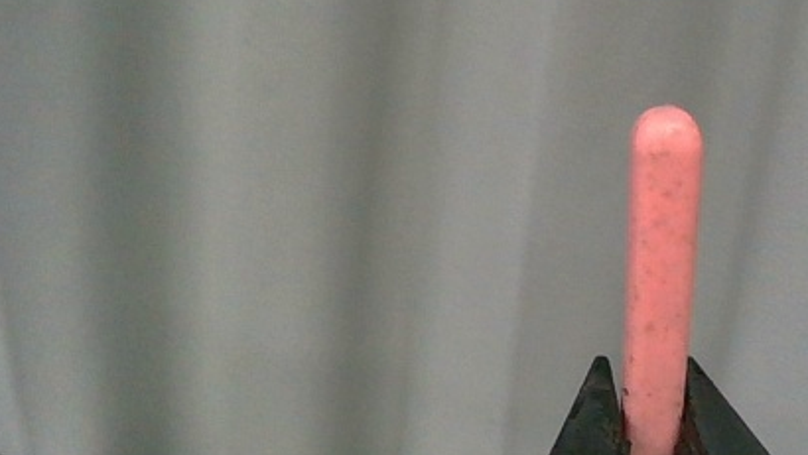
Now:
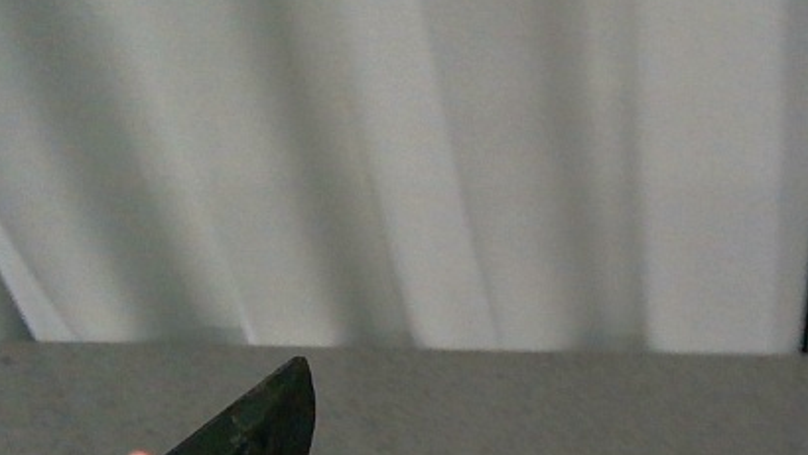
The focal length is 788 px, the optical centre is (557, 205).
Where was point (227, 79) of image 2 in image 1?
[294, 242]
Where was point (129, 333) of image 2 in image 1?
out of view
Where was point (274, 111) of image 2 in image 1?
[331, 285]
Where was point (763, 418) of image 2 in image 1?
out of view
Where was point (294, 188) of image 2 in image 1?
[324, 368]
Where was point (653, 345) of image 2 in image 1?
out of view
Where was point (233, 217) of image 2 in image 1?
[248, 381]
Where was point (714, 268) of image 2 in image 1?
out of view
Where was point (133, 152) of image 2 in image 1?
[166, 282]
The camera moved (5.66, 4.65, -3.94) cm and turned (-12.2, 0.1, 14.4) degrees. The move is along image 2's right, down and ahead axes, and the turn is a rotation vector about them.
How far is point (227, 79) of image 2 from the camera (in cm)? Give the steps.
In image 1: (294, 242)
Lens distortion: small
Without the rotation = (294, 242) rotated by (12.2, -0.1, -14.4) degrees = (288, 140)
Disparity in x = 288 − 227 = 61 px
Pixels from centre = 288 − 557 = -269 px
Depth = (focal length × move right − pixels from centre × move ahead) / disparity = (788 × 5.66 − (-269) × (-3.94)) / 61 = (4460.08 − 1059.86) / 61 = 3400.22 / 61 = 55.7 cm
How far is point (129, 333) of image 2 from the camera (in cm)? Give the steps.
In image 1: out of view, so can't triangulate
Estimated depth ≈ 70.2 cm
